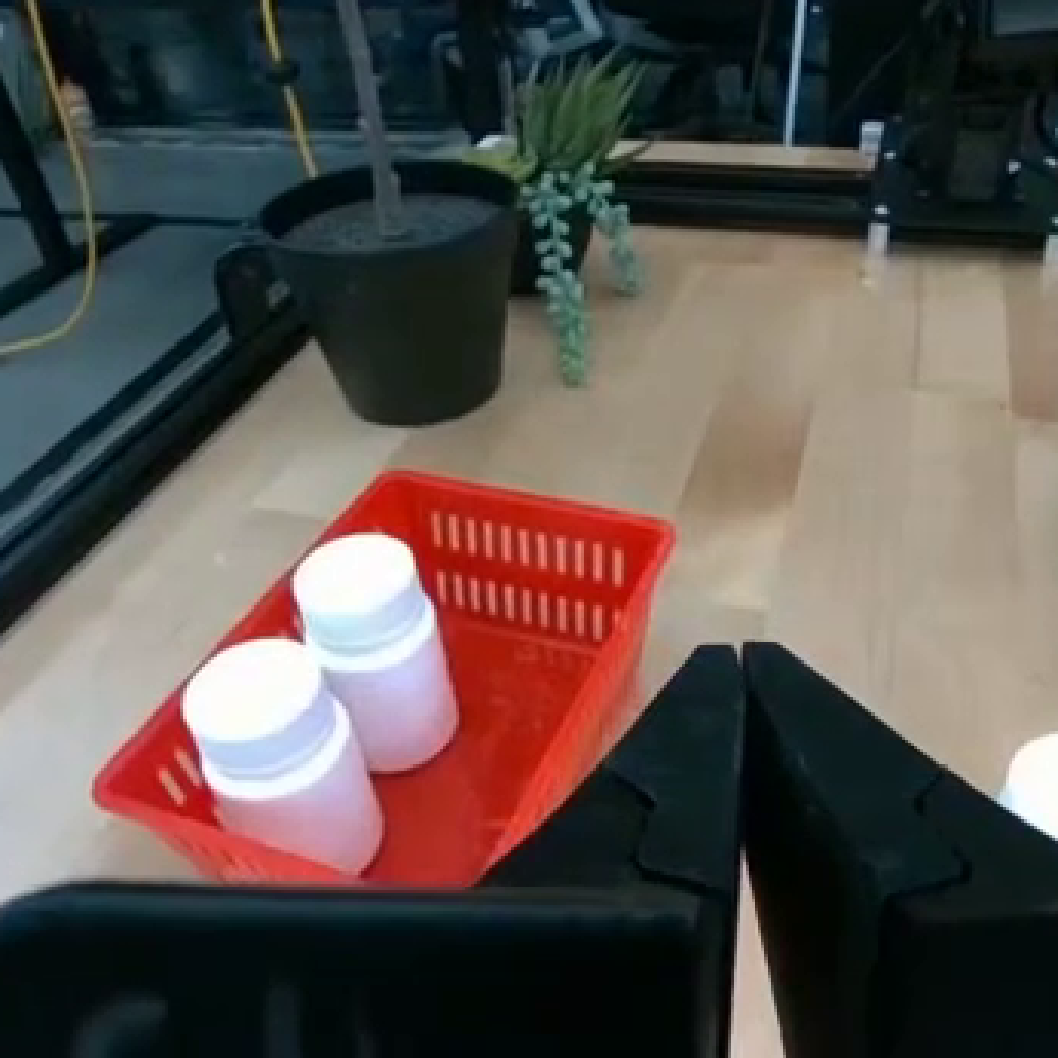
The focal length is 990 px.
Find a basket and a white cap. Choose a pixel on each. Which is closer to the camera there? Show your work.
Basket: at (536, 567), depth ≈ 34.9 cm
White cap: at (258, 704), depth ≈ 25.2 cm
Compare the depths: 25.2 < 34.9
Answer: white cap
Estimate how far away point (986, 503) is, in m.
0.42
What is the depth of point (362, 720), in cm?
30.0
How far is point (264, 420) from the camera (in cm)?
49.7
